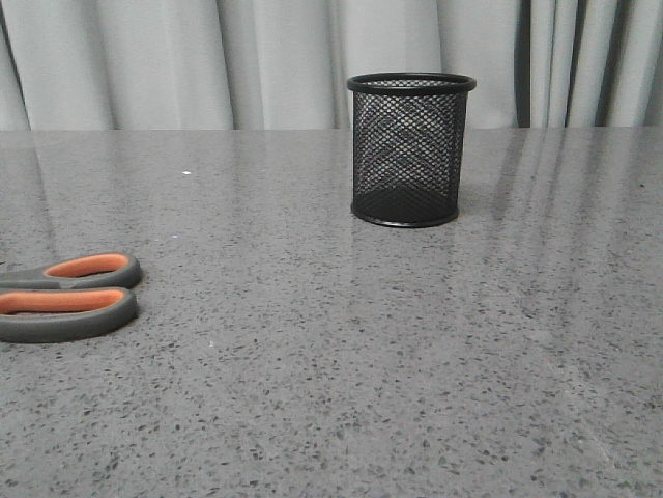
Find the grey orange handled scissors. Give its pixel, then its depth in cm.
(85, 295), 25.6 cm
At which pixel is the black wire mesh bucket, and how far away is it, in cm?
(407, 139), 33.4 cm
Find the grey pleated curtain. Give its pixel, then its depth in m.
(66, 65), 0.641 m
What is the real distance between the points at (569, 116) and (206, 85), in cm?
49.0
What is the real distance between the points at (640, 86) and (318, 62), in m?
0.419
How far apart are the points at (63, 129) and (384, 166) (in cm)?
51.3
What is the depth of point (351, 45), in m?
0.656
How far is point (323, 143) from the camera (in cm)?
69.2
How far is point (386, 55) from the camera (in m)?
0.640
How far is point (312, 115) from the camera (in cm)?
67.2
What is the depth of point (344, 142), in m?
0.747
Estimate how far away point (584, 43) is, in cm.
67.1
